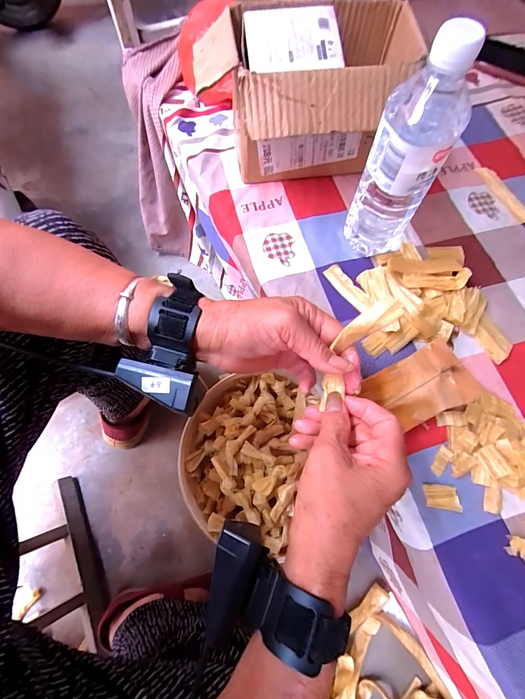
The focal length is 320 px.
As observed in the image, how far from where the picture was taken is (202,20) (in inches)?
19.95

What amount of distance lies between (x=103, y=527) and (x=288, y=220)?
0.634 meters

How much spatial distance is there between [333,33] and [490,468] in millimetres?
470

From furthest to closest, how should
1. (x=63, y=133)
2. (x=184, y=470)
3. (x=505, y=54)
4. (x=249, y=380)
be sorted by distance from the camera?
(x=63, y=133), (x=505, y=54), (x=249, y=380), (x=184, y=470)

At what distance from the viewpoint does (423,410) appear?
0.316 meters

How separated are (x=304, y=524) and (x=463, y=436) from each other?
20.5 cm

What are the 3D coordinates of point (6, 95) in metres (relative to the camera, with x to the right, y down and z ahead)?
(-0.784, -0.778, 0.983)

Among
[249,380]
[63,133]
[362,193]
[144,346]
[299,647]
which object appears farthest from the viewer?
[63,133]

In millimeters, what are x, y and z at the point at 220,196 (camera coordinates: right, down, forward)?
(-56, -206, 433)

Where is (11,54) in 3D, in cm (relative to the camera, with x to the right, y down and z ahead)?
(-82.0, -96.3, 105.0)

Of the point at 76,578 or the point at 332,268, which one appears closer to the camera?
the point at 332,268

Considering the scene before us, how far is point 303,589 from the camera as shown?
7.54 inches

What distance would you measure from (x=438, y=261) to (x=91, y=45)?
137.6 cm

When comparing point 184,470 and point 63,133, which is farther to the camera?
point 63,133

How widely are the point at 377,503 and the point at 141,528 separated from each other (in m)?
0.562

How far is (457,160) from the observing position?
18.72 inches

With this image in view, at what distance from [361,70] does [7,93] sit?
1.209 metres

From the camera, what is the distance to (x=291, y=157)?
0.416 metres

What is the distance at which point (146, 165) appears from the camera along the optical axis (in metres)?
0.630

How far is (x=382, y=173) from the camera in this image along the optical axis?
1.022 feet

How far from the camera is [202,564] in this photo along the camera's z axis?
0.588 m

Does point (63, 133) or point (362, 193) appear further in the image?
point (63, 133)

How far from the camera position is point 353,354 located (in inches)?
10.46
